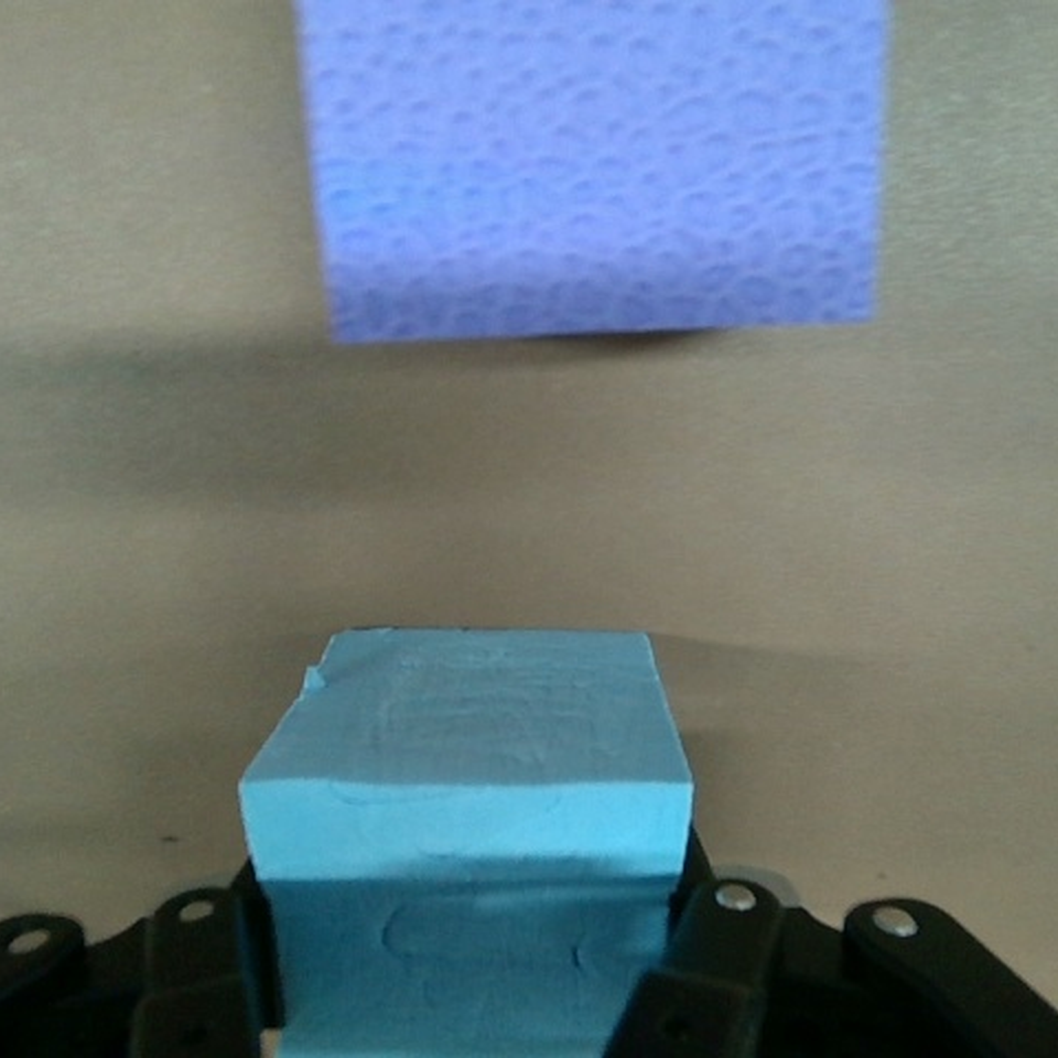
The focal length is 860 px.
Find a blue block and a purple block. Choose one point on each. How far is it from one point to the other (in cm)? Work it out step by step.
Blue block: pixel (466, 825), depth ≈ 11.3 cm
Purple block: pixel (596, 164), depth ≈ 9.2 cm
Difference across the image ≈ 8.0 cm
Depth difference = 11.3 − 9.2 = 2.1 cm
Total distance = √(difference across the image² + depth difference²) = √(8.0² + 2.1²) = 8.3 cm
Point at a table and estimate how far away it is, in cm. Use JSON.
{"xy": [58, 530], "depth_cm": 16.3}
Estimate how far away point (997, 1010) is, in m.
0.094
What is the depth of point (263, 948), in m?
0.123
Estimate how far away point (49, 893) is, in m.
0.185
